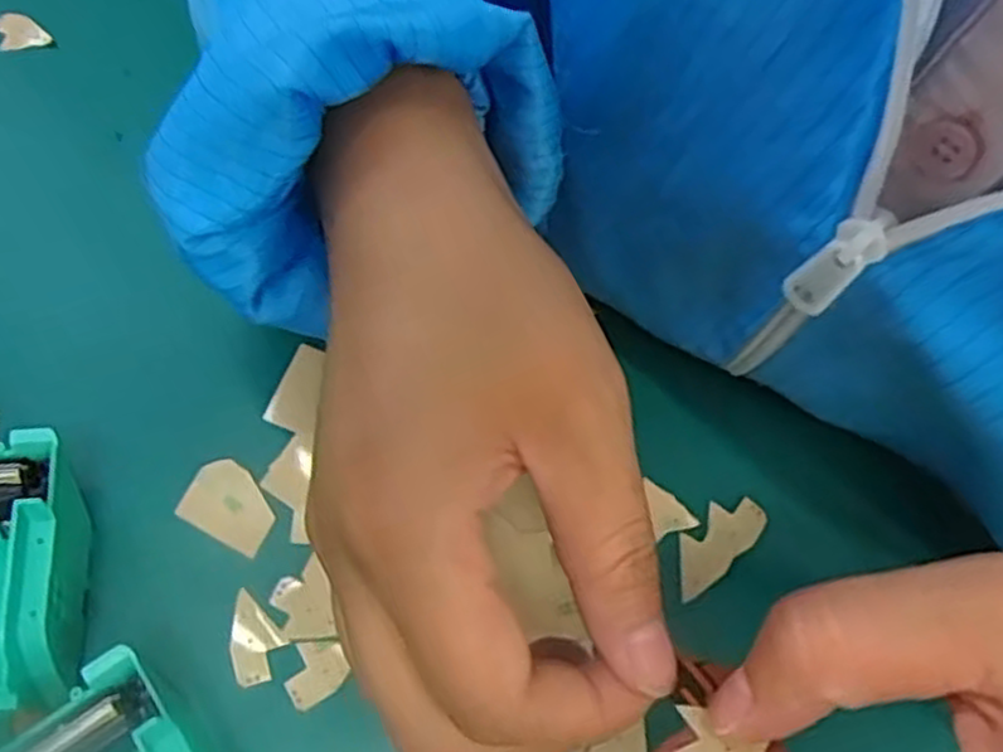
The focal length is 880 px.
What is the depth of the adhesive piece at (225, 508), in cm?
28.0
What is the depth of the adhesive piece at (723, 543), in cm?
27.8
